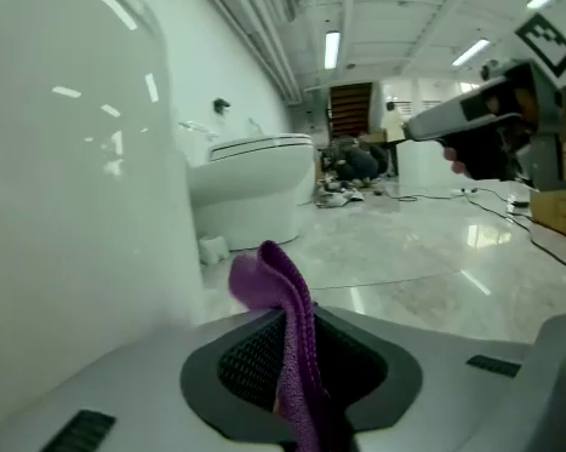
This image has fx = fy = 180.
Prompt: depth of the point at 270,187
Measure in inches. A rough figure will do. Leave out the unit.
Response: 30

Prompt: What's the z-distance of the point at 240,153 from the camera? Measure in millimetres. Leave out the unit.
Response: 677

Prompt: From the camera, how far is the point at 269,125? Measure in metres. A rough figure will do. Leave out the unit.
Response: 3.25

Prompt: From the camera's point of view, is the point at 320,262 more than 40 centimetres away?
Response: Yes

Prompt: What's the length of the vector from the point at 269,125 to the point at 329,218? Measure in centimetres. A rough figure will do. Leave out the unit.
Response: 289

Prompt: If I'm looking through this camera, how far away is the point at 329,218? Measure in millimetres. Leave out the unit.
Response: 1129

